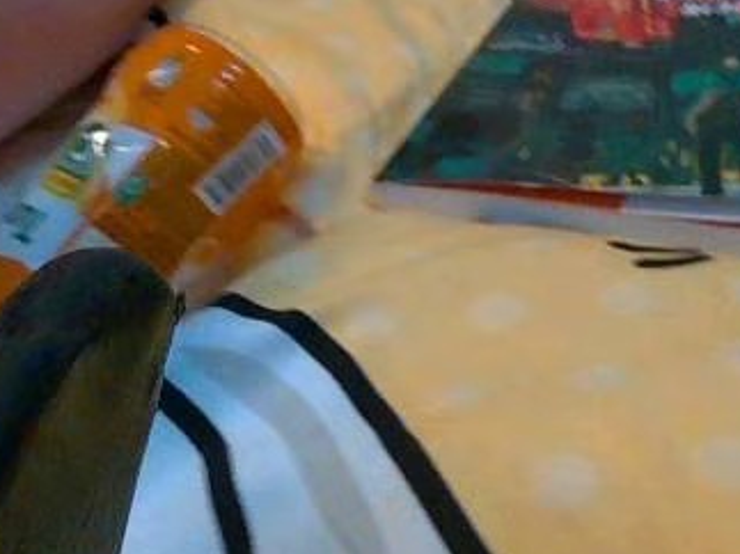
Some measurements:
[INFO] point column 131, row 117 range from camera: 23.4 centimetres.
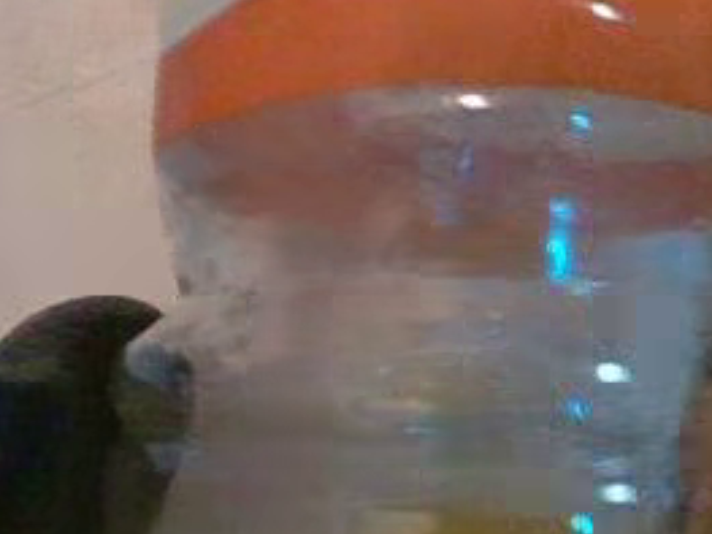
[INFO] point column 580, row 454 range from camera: 7.3 centimetres.
